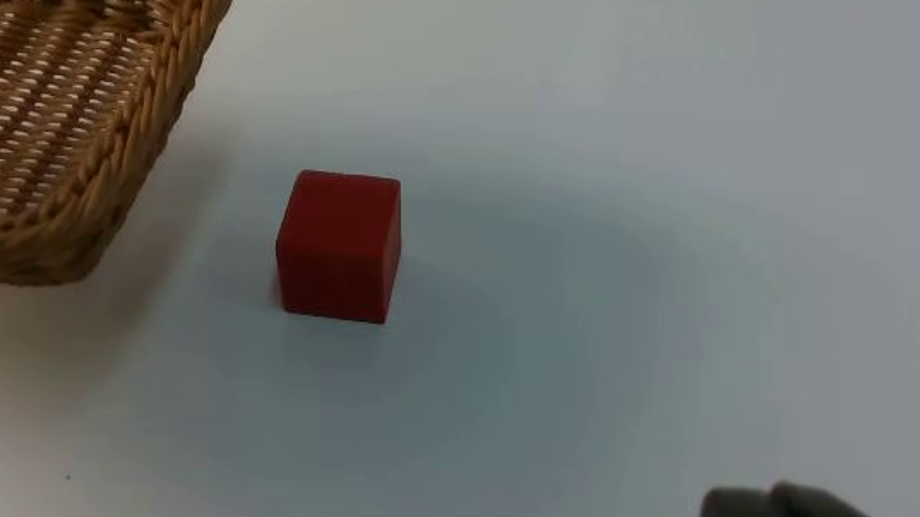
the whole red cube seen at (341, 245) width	60 millimetres
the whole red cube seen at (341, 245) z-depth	460 millimetres
